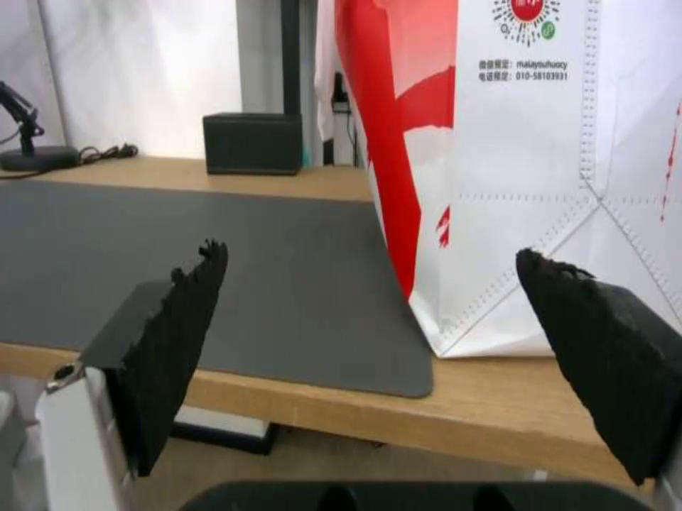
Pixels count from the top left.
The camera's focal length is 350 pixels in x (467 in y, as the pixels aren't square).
1. In terms of distance to the camera, which is greater: the surface at <571, 456> or the bag at <526, 178>?
The bag at <526, 178>
2. Of the surface at <246, 69> and the surface at <287, 407>, which one is farther from the camera?
The surface at <246, 69>
3. How far apart, point to point, are the surface at <287, 407> and the bag at <526, 178> in centimetres?
Around 19.9 centimeters
4. How much distance lies between the surface at <197, 425> and the surface at <515, 394>, point to point in centimetres?
Around 131.2 centimeters
5. Distance of the surface at <515, 394> from the lens in centimetres?
Around 22.3 centimeters
6. Which is the more distant of the surface at <277, 384> and the surface at <216, 436>?
The surface at <216, 436>
7. What's the as-the-crow-flies distance from the surface at <216, 436> to the surface at <246, 69> in centimetres?
Around 96.2 centimeters
